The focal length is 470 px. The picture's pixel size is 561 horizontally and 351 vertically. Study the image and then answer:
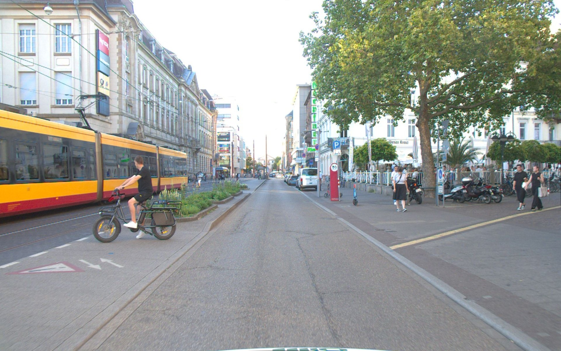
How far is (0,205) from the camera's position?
13.5 metres

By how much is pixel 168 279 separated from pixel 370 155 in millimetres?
30034

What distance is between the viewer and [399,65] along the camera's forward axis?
2016 cm

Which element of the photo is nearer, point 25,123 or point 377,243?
point 377,243

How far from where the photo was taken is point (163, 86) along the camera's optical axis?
7346cm

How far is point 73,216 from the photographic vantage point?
1758 centimetres

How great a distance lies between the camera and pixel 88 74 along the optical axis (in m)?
45.7

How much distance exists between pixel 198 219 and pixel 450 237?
708 cm

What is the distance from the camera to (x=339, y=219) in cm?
1693

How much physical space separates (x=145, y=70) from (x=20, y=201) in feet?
168

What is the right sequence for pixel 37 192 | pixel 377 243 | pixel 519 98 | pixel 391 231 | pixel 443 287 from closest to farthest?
pixel 443 287, pixel 377 243, pixel 391 231, pixel 37 192, pixel 519 98

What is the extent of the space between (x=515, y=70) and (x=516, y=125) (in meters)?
45.1

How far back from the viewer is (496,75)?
2338 centimetres

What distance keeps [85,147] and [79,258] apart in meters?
12.5

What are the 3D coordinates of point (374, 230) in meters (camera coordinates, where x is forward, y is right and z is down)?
(13.36, 2.53, 1.57)

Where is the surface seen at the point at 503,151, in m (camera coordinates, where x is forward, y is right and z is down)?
(34.32, 15.87, -1.48)

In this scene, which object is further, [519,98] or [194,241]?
[519,98]

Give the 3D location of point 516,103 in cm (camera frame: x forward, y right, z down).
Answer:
(2946, 1445, -410)

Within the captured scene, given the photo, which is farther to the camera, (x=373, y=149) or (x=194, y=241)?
(x=373, y=149)

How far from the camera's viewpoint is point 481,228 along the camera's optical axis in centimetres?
1266

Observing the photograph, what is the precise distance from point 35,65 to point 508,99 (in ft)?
136

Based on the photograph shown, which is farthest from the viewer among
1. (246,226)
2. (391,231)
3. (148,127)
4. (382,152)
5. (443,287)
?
(148,127)

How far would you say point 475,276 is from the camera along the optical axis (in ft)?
23.3
